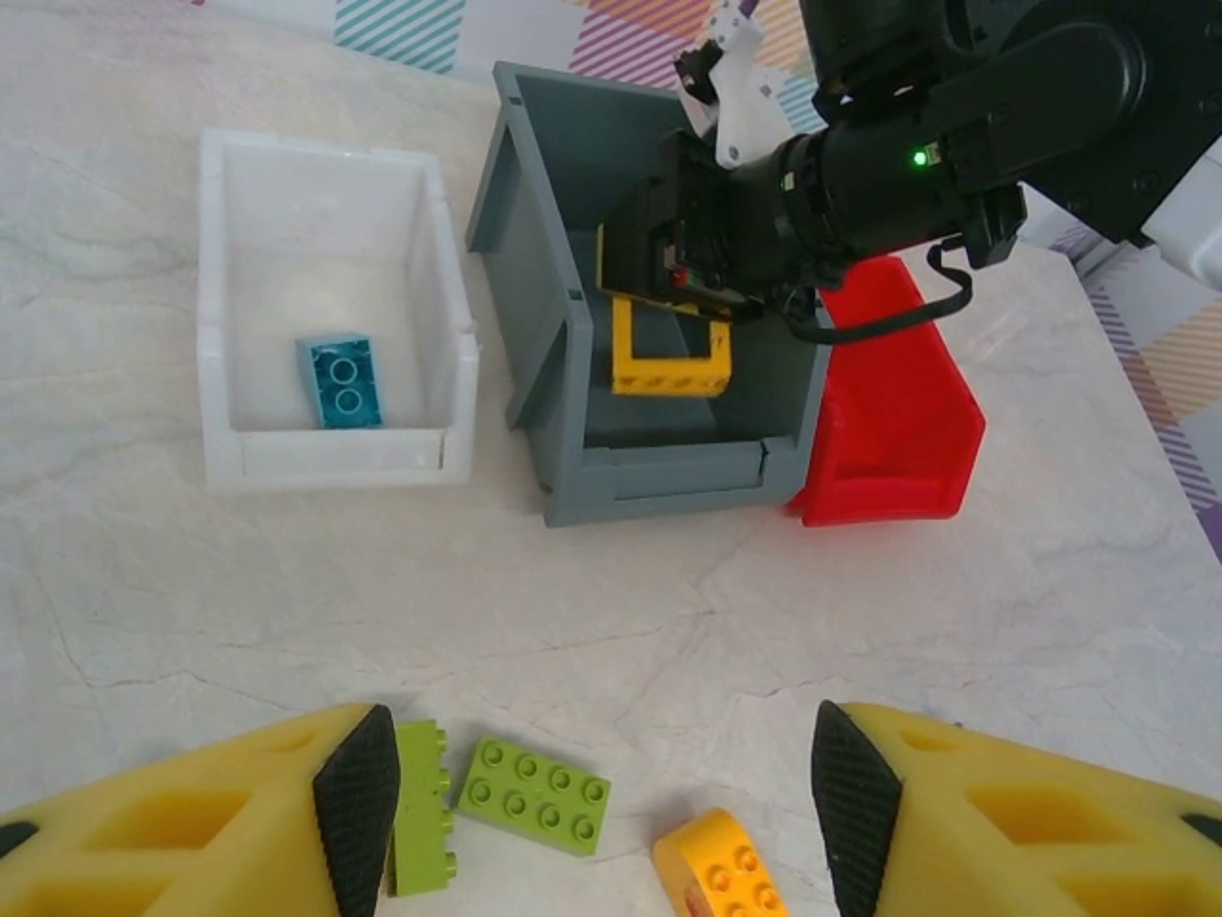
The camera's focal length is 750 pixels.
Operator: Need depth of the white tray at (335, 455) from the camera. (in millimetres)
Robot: 349 millimetres
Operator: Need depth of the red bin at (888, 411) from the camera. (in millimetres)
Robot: 524 millimetres
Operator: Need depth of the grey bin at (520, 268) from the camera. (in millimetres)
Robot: 421 millimetres
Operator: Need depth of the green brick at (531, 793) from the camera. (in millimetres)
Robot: 324 millimetres
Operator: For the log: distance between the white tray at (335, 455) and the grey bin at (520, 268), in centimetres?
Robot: 15.0 centimetres
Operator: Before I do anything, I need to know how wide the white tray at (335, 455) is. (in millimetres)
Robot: 120 millimetres
